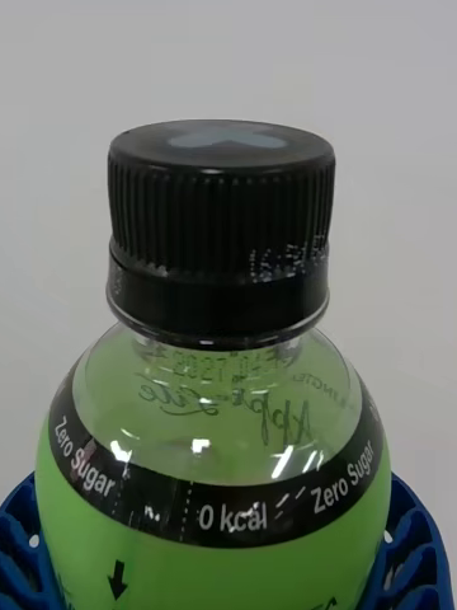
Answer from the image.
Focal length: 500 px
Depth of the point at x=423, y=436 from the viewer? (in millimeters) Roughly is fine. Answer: 254
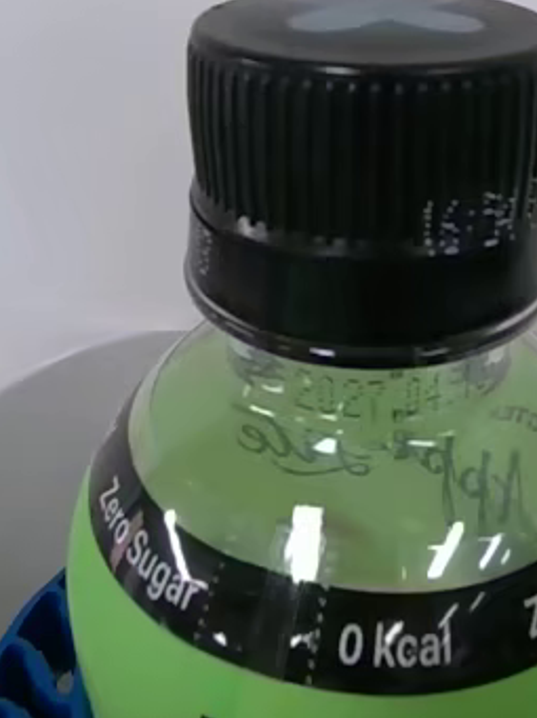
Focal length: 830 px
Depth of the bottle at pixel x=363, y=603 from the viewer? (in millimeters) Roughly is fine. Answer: 76
